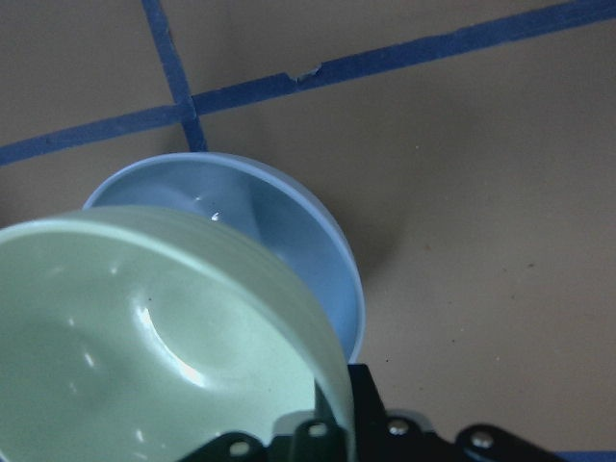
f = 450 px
Which object lies further away from the lens, the point at (253, 168) or the point at (426, 244)?
The point at (426, 244) is further away.
Which object lies further away from the lens, the point at (48, 432) or the point at (272, 130)?
The point at (272, 130) is further away.
Tell me the distance between the camera and the point at (260, 138). Answer in cm.
Looks like 22.0 cm.
If I'm looking through this camera, how far away is the point at (557, 166), in cm?
Somewhere near 19.9 cm.
Could you check if the point at (220, 363) is closer to the camera than 50 cm? Return a boolean.
True
Please estimate how far the point at (272, 130) lies from the point at (48, 432). Answer in cm.
15.5 cm or so.
